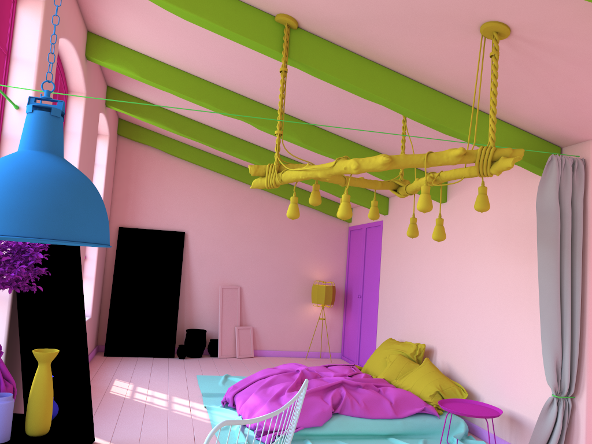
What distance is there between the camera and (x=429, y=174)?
12.5 feet

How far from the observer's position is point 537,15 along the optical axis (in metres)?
3.11

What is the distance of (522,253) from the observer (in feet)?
16.7

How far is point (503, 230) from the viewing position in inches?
213

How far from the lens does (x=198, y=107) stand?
703cm

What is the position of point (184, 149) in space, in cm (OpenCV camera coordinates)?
(-203, -143, 936)

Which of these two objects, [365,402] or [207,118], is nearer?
[365,402]

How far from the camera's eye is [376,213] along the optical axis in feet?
14.7

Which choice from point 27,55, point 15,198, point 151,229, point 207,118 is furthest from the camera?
point 151,229

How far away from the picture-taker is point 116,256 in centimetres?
895

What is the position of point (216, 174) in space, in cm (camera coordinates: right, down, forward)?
(-149, -100, 961)

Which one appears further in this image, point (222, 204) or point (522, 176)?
point (222, 204)

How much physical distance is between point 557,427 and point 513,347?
0.97 metres

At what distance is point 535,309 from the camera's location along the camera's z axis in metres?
4.84

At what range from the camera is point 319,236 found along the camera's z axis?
32.8 ft

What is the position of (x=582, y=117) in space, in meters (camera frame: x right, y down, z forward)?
(2.27, -0.88, 4.06)

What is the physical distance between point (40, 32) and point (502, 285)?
4.84 meters

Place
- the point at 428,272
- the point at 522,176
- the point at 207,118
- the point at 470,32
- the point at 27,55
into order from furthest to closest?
the point at 207,118 > the point at 428,272 > the point at 522,176 > the point at 27,55 > the point at 470,32

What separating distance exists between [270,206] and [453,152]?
22.1 ft

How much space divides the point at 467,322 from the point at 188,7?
14.5 ft

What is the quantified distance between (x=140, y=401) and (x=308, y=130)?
3768 millimetres

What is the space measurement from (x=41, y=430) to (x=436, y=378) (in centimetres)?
448

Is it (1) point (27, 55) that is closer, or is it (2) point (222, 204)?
(1) point (27, 55)
